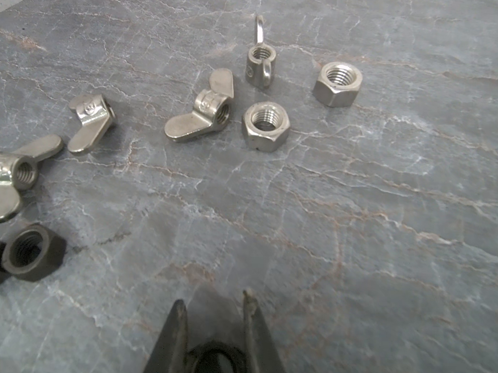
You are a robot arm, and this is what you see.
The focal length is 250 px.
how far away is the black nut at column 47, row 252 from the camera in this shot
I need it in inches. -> 4.2 inches
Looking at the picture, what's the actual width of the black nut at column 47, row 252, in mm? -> 23 millimetres
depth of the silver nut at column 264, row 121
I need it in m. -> 0.137 metres
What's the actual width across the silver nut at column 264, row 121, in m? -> 0.025 metres
